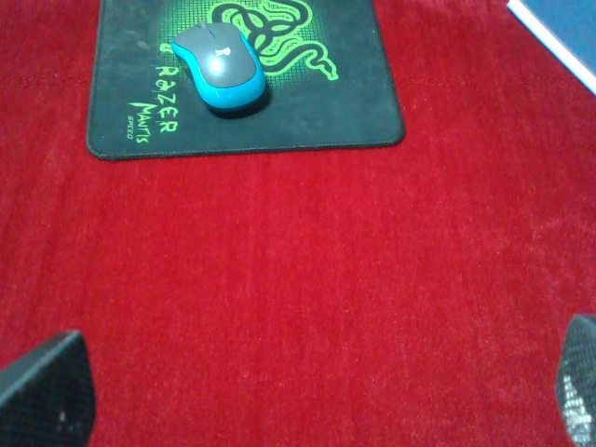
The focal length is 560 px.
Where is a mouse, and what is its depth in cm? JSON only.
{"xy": [220, 58], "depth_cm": 43.0}
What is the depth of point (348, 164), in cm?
43.1
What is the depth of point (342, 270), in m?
0.383
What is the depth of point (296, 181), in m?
0.420
